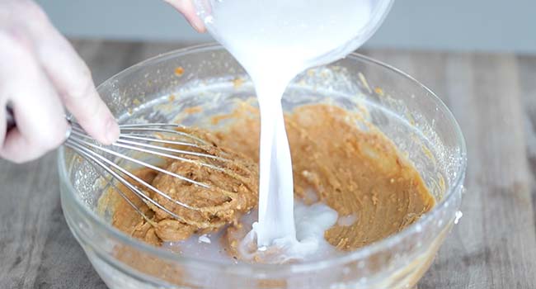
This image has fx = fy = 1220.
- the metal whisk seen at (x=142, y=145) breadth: 6 cm.
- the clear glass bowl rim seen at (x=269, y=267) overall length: 22 cm.
